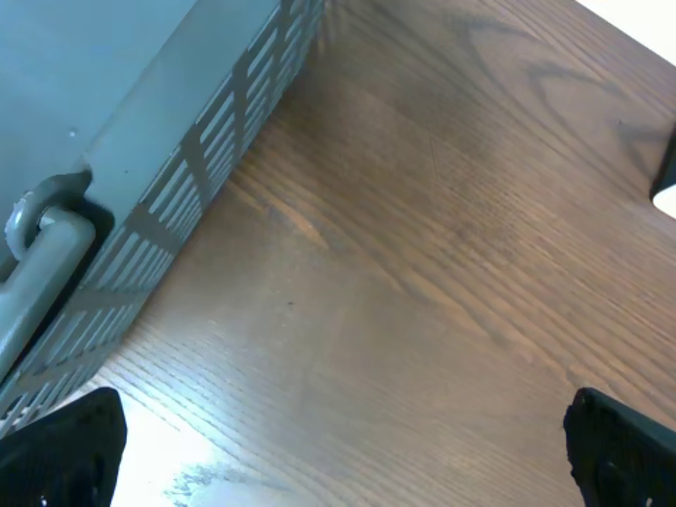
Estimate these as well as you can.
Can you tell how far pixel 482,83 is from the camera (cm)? 43.3 centimetres
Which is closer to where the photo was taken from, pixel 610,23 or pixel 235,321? pixel 235,321
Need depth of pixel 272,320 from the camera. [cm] 37.4 centimetres
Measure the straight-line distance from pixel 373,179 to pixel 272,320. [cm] 15.0 centimetres
